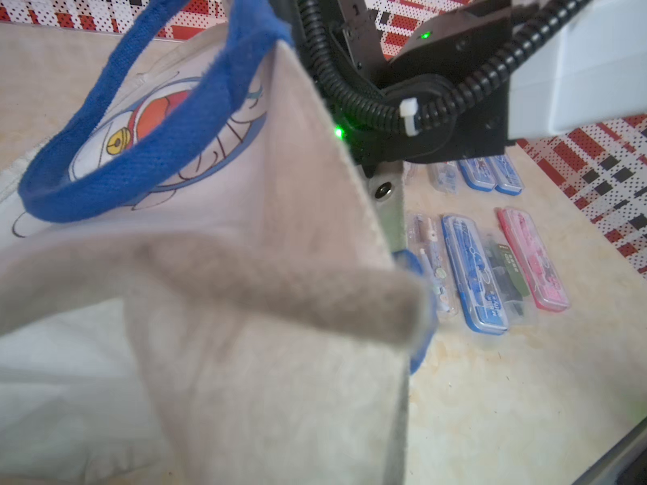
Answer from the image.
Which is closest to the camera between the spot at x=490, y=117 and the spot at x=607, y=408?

the spot at x=490, y=117

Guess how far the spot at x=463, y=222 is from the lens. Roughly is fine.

42 cm

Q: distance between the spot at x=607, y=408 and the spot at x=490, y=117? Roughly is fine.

40 cm

